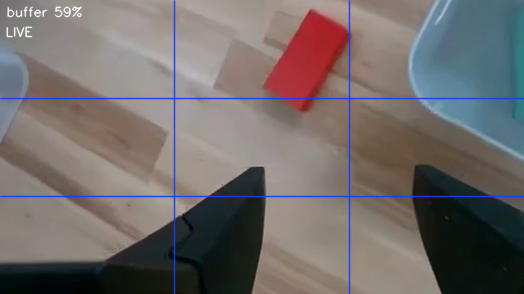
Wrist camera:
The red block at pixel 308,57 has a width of 1.3 inches.
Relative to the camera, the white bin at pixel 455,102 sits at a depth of 9.6 inches.
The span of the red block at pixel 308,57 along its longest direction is 2.4 inches.
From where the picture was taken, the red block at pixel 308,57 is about 9.8 inches away.
